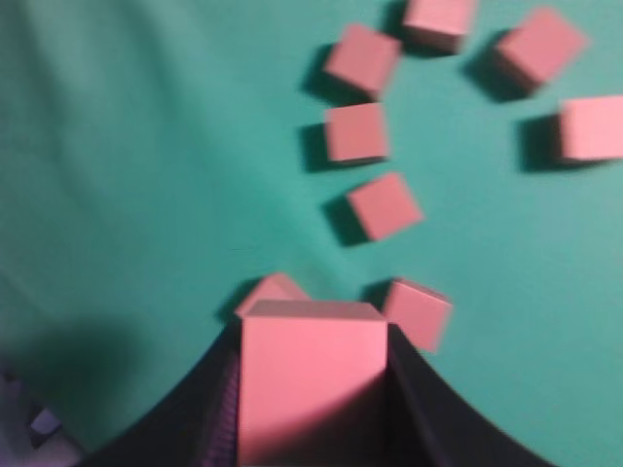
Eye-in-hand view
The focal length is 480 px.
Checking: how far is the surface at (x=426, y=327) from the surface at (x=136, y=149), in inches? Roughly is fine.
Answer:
9 inches
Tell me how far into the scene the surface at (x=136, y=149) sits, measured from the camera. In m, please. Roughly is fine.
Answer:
0.34 metres
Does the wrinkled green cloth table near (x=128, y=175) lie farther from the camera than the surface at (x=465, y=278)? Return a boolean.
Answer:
true
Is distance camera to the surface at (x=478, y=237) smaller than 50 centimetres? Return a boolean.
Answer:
true
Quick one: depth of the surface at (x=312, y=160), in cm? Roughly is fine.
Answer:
30 centimetres
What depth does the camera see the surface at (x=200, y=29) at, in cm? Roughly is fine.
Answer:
33 centimetres
